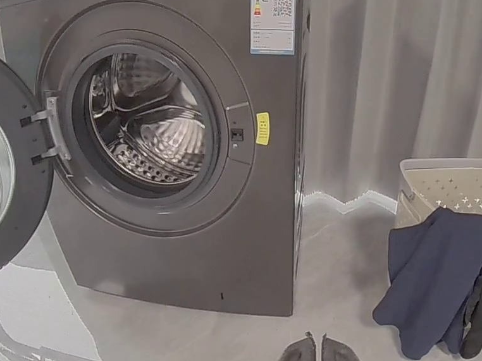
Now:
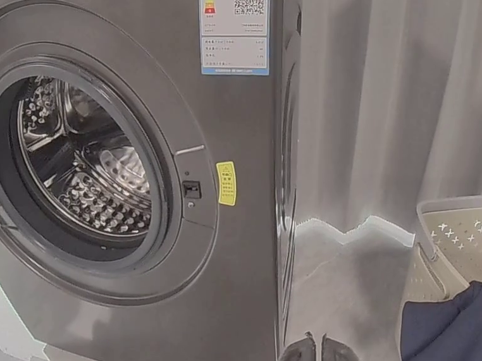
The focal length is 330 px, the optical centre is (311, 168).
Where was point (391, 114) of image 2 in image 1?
[384, 100]
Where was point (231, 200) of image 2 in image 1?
[265, 141]
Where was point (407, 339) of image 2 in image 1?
[392, 263]
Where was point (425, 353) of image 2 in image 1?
[406, 268]
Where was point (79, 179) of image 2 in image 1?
[123, 149]
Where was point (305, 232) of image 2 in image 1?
[311, 203]
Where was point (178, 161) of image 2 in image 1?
[228, 114]
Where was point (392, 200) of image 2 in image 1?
[386, 175]
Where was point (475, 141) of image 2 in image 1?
[456, 123]
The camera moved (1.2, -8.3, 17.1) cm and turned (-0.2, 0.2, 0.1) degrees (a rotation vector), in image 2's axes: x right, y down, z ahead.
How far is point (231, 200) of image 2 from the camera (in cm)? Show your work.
Match in image 1: (265, 141)
Lens distortion: small
Without the rotation = (265, 141) rotated by (0.2, -0.2, -0.1) degrees = (264, 140)
Shift in y = 140 - 200 = -60 px
Pixels from centre = 140 - 168 = -28 px
Depth = (focal length * move down - pixels from centre * move ahead) / shift = (330 * (-8.3) - (-28) * 17.1) / (-60) = (-2739 - (-478.8)) / (-60) = -2260.2 / (-60) = 37.7 cm
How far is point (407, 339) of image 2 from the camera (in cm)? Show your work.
Match in image 1: (392, 263)
Lens distortion: too large to triangulate
Estimated depth: about 46.0 cm
